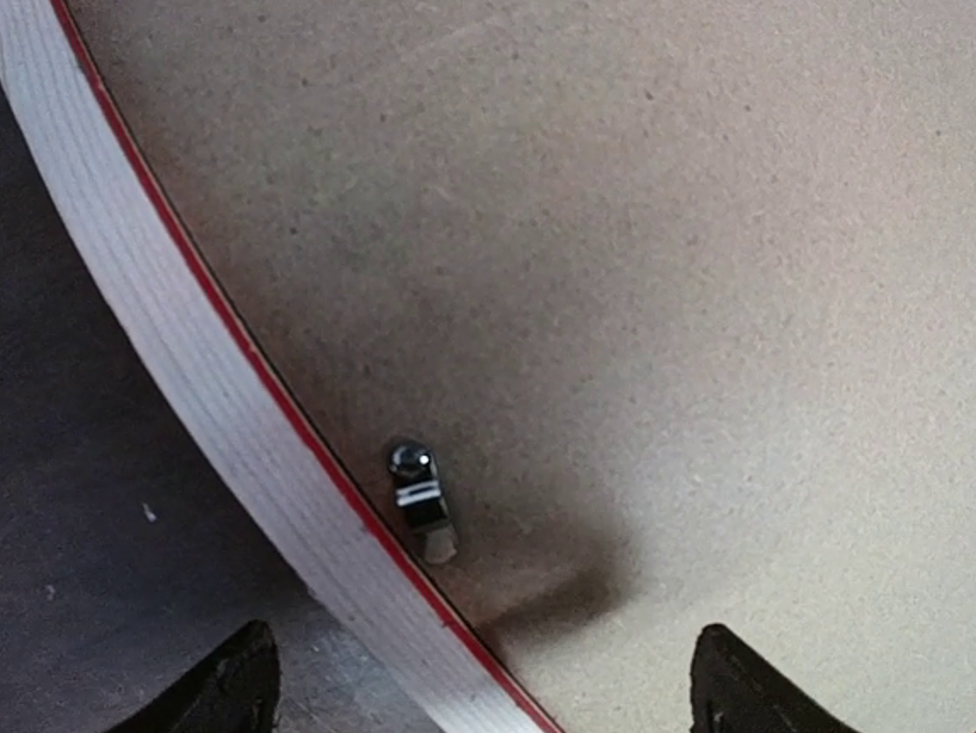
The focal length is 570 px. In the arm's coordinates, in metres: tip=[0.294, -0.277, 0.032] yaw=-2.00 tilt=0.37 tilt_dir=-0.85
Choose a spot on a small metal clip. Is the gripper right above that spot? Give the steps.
Small metal clip: pixel (410, 461)
Spot straight below the gripper: (477, 631)
Gap right in the picture ≈ -0.011 m
Gap up in the picture ≈ 0.034 m
Picture right, in the arm's axes = (cos(yaw), sin(yaw)) = (cos(-2.00), sin(-2.00)) = (-0.416, -0.909)
Picture up, in the arm's axes = (-sin(yaw), cos(yaw)) = (0.909, -0.416)
Move = gap right × picture right + gap up × picture up = -0.011 × (-0.416, -0.909) + 0.034 × (0.909, -0.416) = (0.035, -0.004) m
Target = tip + move = (0.294, -0.277) + (0.035, -0.004) = (0.329, -0.281) m
Length of the move = √(0.035² + (-0.004)²) = 0.035 m
Lined up (within 0.02 m)? 0.035 ≥ 0.02, so no
